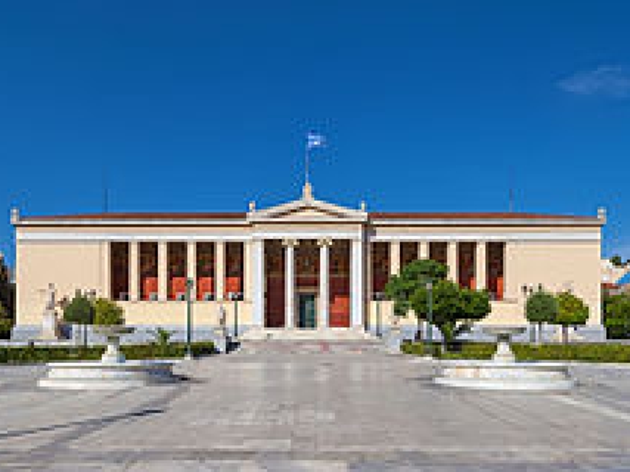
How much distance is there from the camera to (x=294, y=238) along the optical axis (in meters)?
72.4

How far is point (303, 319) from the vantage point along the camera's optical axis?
252ft

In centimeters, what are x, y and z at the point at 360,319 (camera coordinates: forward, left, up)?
(7222, -399, -727)

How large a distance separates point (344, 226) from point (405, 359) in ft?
102

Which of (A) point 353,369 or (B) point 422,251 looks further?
(B) point 422,251

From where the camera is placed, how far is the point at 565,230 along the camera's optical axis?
74.4 metres

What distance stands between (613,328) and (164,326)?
39.1 metres

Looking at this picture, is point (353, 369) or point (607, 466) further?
point (353, 369)

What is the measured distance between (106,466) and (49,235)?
68.1m

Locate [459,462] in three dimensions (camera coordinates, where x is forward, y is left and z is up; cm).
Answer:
(1008, -176, -275)

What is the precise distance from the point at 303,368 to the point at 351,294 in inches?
1533

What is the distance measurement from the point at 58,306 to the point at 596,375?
51.3 m

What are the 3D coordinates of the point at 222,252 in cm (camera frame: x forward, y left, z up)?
(7450, 837, -153)

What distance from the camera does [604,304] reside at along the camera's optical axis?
7753 centimetres

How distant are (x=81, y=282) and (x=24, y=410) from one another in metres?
60.3

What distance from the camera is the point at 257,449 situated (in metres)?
11.0

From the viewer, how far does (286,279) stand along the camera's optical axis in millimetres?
72982

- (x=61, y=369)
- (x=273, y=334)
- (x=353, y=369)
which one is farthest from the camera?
(x=273, y=334)

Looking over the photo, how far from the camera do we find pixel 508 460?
1018 cm

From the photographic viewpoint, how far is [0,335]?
72.8 metres

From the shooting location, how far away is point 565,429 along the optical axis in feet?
42.7

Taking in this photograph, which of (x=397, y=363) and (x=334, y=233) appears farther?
(x=334, y=233)

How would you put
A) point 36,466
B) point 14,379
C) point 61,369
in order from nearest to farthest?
1. point 36,466
2. point 61,369
3. point 14,379
